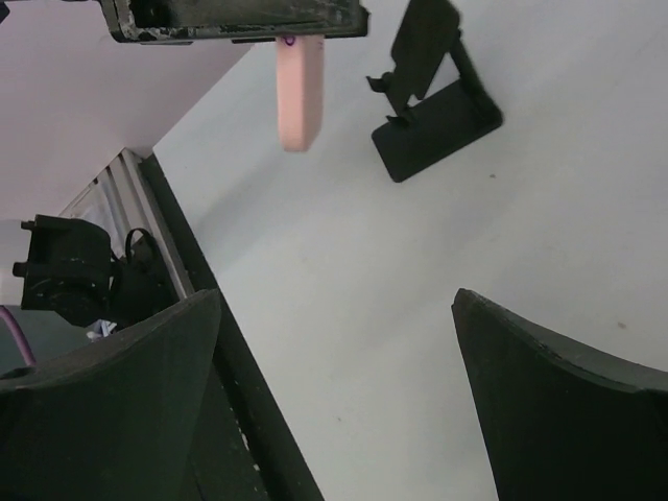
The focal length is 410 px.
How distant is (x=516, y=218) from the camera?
1.077ft

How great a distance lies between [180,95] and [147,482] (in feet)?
2.17

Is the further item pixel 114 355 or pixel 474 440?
pixel 474 440

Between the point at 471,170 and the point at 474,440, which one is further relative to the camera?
the point at 471,170

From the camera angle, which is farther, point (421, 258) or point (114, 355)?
point (421, 258)

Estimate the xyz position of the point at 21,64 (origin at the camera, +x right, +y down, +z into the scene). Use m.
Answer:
(-0.408, -0.244, 0.519)

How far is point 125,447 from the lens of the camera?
86 millimetres

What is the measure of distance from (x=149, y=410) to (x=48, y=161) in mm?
672

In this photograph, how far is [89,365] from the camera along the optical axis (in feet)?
0.27

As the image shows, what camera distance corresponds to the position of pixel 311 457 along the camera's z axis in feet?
1.08

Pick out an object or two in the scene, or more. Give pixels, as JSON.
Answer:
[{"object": "stand", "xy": [433, 94]}]

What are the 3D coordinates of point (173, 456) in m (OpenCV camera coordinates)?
(-0.045, 0.055, 0.109)

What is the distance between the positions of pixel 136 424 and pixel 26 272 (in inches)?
13.10

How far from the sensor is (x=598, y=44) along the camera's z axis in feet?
1.16

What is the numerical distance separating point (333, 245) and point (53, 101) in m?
0.47

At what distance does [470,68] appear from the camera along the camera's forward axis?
1.116 ft

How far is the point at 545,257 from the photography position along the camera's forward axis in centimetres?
30.7

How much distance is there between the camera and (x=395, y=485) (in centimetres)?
29.3
